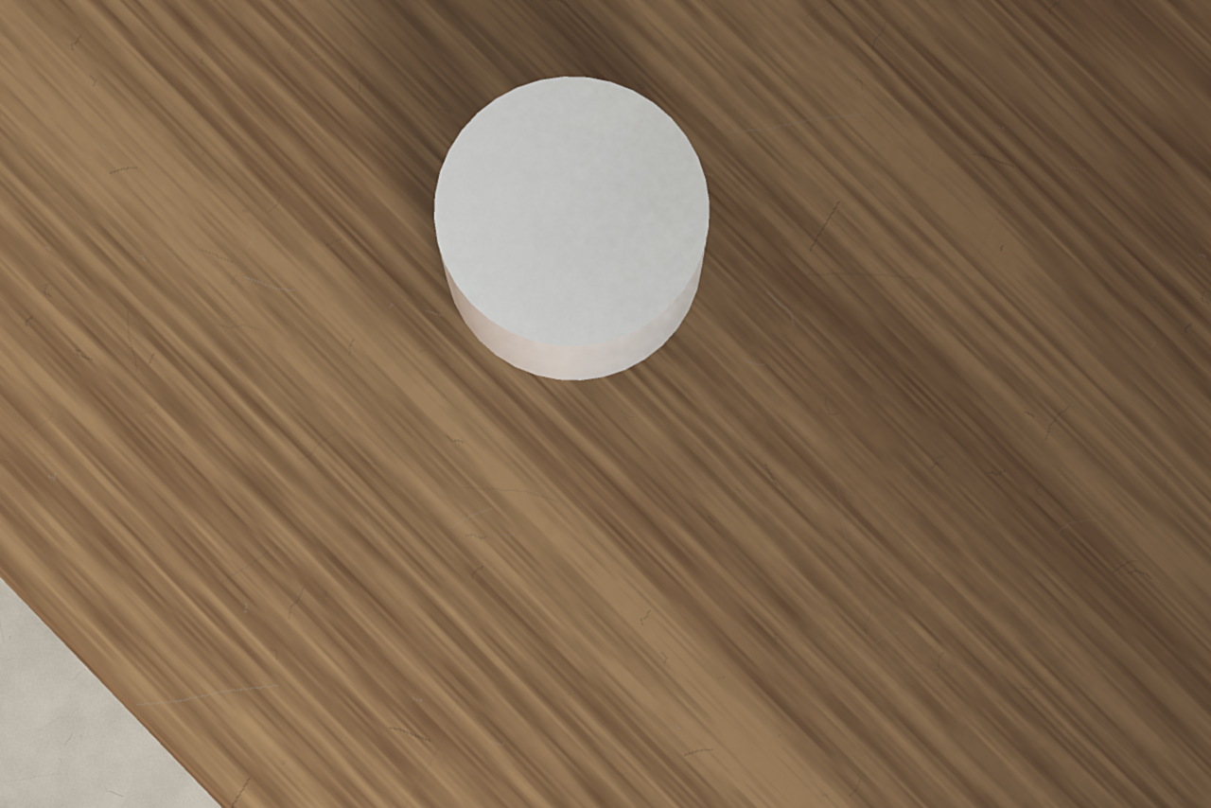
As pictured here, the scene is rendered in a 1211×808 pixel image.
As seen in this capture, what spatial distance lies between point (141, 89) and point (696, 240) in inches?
5.14

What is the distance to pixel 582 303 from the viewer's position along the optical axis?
0.607 metres

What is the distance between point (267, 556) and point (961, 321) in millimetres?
153

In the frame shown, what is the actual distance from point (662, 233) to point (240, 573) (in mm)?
115

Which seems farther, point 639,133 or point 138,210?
point 138,210

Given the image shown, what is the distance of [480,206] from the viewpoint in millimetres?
610

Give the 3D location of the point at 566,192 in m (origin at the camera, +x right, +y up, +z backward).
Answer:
(-0.008, 0.042, -0.611)

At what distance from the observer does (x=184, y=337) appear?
649 mm

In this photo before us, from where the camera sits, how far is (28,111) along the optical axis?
65.6 centimetres

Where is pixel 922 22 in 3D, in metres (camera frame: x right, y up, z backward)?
(0.068, 0.081, -0.660)

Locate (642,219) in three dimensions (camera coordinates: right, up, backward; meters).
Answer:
(0.007, 0.036, -0.610)

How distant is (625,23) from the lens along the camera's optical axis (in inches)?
25.96

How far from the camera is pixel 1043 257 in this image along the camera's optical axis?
0.652 m

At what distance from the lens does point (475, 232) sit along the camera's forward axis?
2.000 ft

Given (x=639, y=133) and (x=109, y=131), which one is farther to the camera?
(x=109, y=131)

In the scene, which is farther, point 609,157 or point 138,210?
point 138,210

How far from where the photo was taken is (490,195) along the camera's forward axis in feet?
2.003

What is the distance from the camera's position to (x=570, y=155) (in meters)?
0.612

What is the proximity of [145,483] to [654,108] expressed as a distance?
0.133 meters

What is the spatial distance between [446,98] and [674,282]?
0.079m

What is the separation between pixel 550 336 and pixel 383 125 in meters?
0.077
